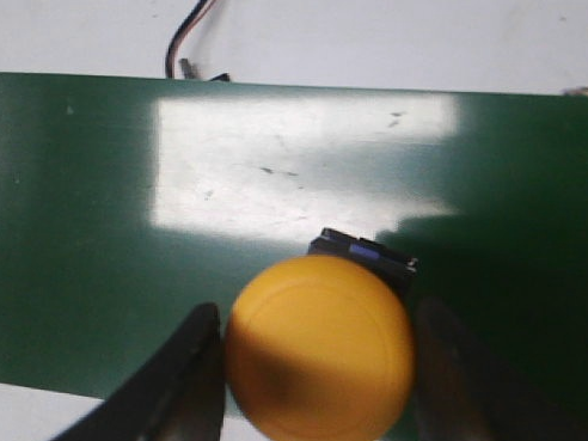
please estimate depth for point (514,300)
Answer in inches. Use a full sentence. Seen from the camera, point (514,300) lies at a depth of 9.3 in.
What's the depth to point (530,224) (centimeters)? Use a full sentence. Point (530,224) sits 23.4 cm from the camera.
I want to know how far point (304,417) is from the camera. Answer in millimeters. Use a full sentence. The distance between the lens and point (304,417) is 105 mm.
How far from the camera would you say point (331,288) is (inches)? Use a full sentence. Point (331,288) appears at a camera distance of 4.2 in.
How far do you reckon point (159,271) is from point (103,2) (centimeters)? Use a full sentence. A straight line from point (159,271) to point (103,2) would be 18.5 cm long.
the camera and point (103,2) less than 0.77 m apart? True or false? true
